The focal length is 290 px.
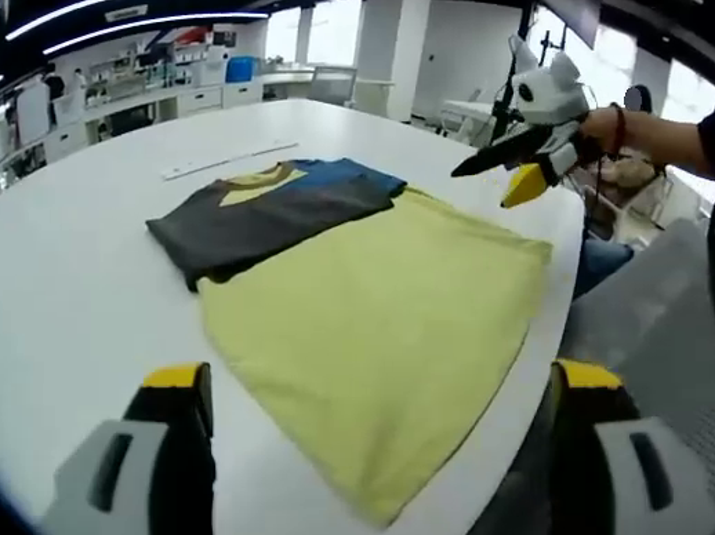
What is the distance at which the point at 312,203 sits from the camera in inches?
14.45

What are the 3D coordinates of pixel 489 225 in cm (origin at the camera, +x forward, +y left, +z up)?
(37.3, -18.3, 5.7)

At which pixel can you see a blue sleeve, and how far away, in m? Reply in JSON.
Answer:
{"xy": [352, 171], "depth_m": 0.462}

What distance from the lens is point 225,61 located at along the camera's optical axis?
182.9 centimetres

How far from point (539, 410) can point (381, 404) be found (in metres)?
0.128

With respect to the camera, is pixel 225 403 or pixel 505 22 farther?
pixel 505 22

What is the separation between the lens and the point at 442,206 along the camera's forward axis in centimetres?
39.9

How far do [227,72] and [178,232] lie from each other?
2.577 m

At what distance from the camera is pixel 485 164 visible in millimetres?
297

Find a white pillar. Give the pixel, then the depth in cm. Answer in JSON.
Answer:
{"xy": [392, 44], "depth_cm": 333.1}

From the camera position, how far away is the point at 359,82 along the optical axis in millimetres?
3019

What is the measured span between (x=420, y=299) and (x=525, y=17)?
1.037 m

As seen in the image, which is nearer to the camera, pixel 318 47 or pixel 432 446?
pixel 432 446

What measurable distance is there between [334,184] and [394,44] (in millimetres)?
4293

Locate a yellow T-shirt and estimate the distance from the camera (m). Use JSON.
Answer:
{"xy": [378, 320], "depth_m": 0.237}

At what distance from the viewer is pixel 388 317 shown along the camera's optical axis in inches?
9.50

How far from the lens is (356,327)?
0.754 feet

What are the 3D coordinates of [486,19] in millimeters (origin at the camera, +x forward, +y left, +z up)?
(3169, -2100, 4114)

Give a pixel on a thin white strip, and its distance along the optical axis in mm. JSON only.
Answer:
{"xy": [227, 162], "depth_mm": 482}

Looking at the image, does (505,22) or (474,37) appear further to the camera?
(474,37)

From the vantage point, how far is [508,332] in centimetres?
23.4

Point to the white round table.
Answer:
[47, 279]
